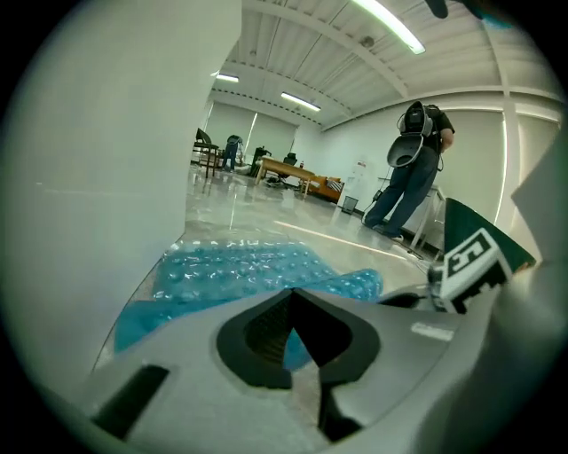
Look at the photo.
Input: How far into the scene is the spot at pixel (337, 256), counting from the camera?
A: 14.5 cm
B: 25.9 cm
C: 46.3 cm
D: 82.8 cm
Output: C
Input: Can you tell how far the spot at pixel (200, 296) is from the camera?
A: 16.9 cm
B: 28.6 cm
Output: A
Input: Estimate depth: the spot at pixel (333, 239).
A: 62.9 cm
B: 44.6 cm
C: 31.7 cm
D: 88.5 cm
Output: A
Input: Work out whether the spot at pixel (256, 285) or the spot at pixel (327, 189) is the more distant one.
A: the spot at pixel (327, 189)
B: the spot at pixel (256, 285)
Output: A
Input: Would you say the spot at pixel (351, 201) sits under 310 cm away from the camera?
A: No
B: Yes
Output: B
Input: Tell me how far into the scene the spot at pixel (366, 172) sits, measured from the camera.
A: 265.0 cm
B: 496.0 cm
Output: A
